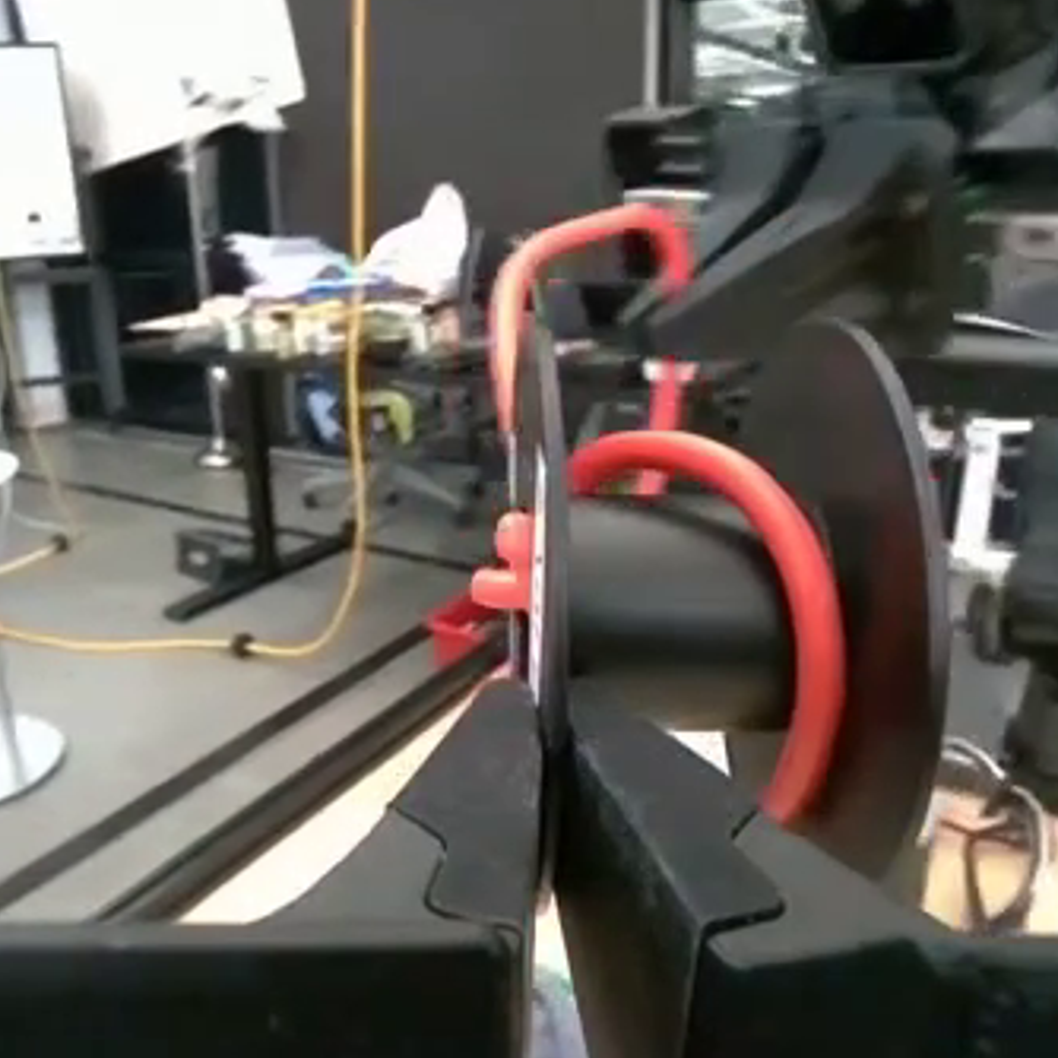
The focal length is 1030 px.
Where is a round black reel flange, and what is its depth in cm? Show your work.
Pixel: (834, 432)
Endpoints: (814, 324), (901, 856)
Span in the image = √((901 − 814)² + (856 − 324)²) = 539 px
Actual span ≈ 6.7 cm
Depth = focal length × actual span ÷ span in the image = 1030 × 6.7 ÷ 539 = 12.8 cm
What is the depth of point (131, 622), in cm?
309.9
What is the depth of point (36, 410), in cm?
535.1
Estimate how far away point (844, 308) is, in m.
0.264
